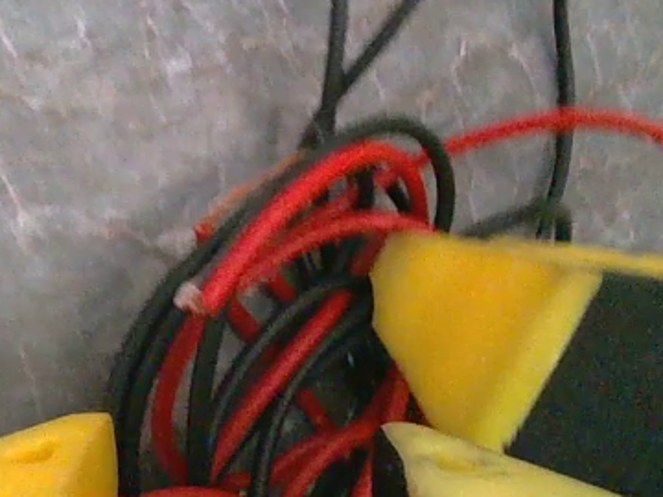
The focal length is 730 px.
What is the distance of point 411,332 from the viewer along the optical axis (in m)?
0.120

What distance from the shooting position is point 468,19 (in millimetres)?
166

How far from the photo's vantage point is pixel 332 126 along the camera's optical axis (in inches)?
5.66

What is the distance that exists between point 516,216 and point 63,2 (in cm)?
10.8

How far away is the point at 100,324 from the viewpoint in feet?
0.394

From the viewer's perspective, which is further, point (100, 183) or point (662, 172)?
point (662, 172)

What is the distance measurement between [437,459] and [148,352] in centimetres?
4.9

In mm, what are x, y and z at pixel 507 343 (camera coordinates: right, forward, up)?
(23, 103, -13)

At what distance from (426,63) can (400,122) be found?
2.9 centimetres

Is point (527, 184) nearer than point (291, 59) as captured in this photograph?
No

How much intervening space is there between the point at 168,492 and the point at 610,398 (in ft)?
0.209

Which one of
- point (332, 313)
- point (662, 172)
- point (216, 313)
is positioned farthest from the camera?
point (662, 172)

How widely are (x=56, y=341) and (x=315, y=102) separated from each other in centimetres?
6.7

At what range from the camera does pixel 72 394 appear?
0.117m

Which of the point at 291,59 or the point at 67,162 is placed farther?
the point at 291,59

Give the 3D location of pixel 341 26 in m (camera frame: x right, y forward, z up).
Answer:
(0.002, 0.145, 0.045)

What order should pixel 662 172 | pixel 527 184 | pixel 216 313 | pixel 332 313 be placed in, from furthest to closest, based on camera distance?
pixel 662 172 > pixel 527 184 > pixel 332 313 > pixel 216 313

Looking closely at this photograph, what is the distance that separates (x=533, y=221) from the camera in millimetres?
174

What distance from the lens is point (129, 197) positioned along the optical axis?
12.3 cm

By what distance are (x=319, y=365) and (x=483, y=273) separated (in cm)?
3.8

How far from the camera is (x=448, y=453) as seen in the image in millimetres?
86

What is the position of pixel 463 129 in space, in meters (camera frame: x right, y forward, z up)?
(0.029, 0.164, 0.027)

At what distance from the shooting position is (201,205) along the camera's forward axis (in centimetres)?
13.0
